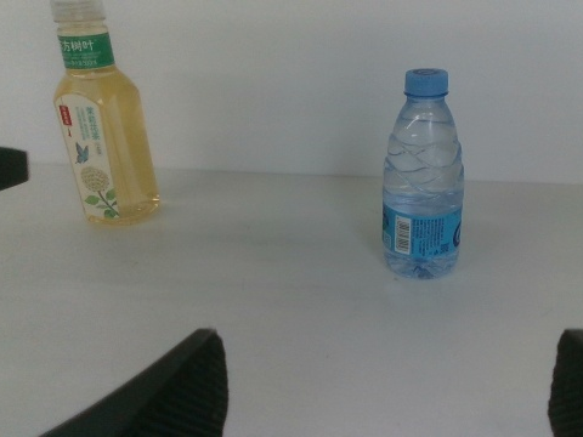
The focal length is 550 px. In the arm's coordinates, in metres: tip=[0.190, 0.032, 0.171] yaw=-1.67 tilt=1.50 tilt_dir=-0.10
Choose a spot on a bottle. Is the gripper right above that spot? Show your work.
Bottle: at (424, 163)
Spot straight below the gripper: below the picture
Gap right in the picture: about 0.037 m
Gap up in the picture: about 0.293 m
Picture right, in the arm's axes = (cos(yaw), sin(yaw)) = (cos(-1.67), sin(-1.67)) = (-0.099, -0.995)
Picture up, in the arm's axes = (-sin(yaw), cos(yaw)) = (0.995, -0.099)
Move = gap right * picture right + gap up * picture up = 0.037 * (-0.099, -0.995) + 0.293 * (0.995, -0.099) = (0.288, -0.066) m
New position = tip + move = (0.190, 0.032) + (0.288, -0.066) = (0.478, -0.034) m
Length of the move = sqrt(0.288^2 + (-0.066)^2) = 0.295 m
Lined up (within 0.02 m)? 0.295 >= 0.02, so no
